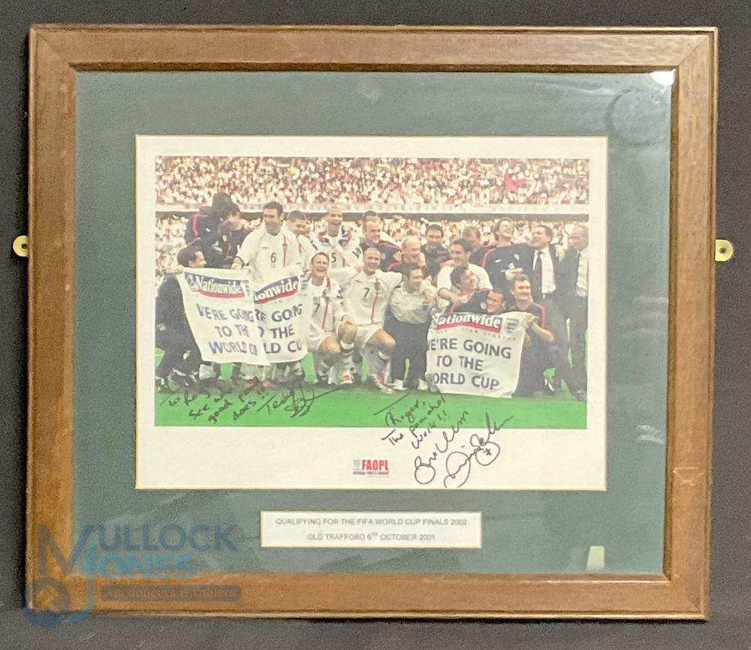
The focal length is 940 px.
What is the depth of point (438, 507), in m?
0.81
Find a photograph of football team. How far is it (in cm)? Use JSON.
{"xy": [376, 266], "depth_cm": 80.8}
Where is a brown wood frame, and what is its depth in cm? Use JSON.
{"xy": [389, 56], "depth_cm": 80.2}
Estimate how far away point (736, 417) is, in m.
0.82
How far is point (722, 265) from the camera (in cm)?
82.4
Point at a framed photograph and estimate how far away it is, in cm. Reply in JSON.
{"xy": [367, 320], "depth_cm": 80.7}
